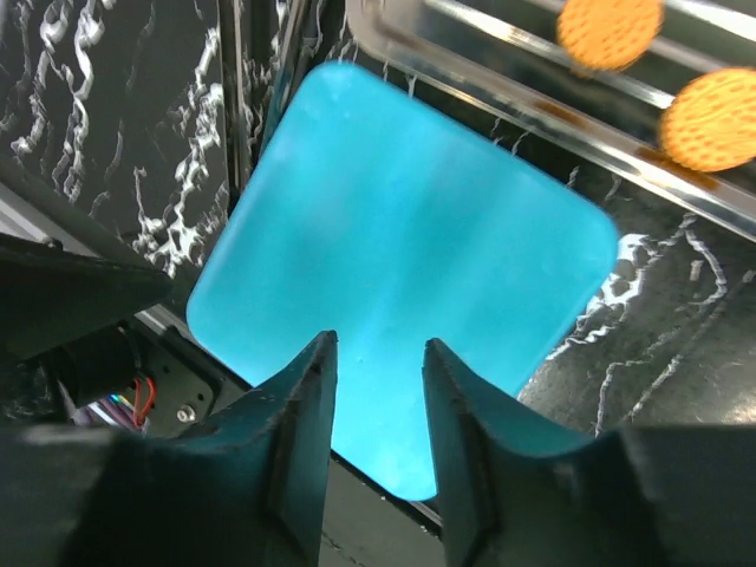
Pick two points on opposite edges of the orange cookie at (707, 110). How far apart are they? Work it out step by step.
Physical size ≈ 4.6 cm
Edges: (707, 75), (707, 170)
Apparent size = 170 - 75 = 95 px
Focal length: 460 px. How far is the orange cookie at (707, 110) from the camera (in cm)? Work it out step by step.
Depth = focal length × physical size / apparent size = 460 × 4.6 / 95 = 22.3 cm
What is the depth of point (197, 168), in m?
0.353
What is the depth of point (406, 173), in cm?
23.1
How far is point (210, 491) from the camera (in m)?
0.050
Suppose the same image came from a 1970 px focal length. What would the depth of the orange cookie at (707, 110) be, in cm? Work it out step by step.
Depth = focal length × physical size / apparent size = 1970 × 4.6 / 95 = 95.4 cm
